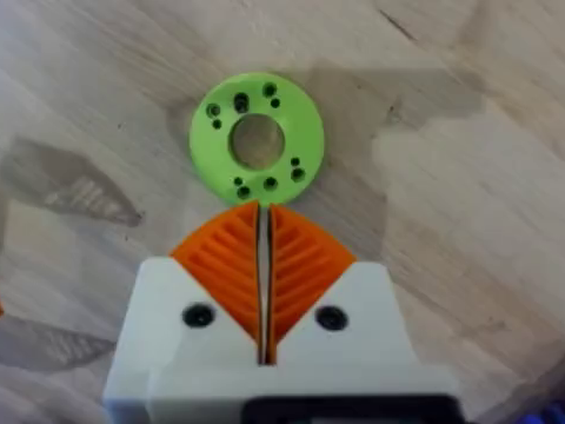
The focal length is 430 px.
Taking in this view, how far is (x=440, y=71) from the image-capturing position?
29.0 centimetres

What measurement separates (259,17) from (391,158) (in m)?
0.129

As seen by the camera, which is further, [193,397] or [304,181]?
[304,181]

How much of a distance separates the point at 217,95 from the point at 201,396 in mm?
207

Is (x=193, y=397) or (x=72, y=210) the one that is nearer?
(x=193, y=397)

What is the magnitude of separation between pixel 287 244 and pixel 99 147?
0.611 feet

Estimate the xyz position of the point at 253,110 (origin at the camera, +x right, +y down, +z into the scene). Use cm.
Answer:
(-1.9, -6.5, 27.2)

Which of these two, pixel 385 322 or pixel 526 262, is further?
pixel 526 262

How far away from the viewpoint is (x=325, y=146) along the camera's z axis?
0.299m

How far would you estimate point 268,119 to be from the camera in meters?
0.291

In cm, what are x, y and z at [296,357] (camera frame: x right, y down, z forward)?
(0.4, 4.1, 12.4)

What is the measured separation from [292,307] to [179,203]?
0.176 m

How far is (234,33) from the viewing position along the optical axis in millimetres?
280

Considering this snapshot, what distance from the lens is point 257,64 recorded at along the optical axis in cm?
28.5

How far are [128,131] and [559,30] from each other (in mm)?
291

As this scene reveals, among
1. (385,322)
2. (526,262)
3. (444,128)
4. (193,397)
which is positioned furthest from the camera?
(526,262)

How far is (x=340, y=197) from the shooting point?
1.009 feet

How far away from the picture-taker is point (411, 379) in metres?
0.109

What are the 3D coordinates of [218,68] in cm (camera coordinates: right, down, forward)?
(-4.3, -9.6, 28.5)

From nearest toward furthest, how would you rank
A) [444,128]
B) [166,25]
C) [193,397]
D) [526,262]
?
[193,397]
[166,25]
[444,128]
[526,262]

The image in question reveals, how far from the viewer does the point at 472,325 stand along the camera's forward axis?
1.092 ft

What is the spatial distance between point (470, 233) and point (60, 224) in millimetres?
296

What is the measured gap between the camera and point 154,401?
0.104 m
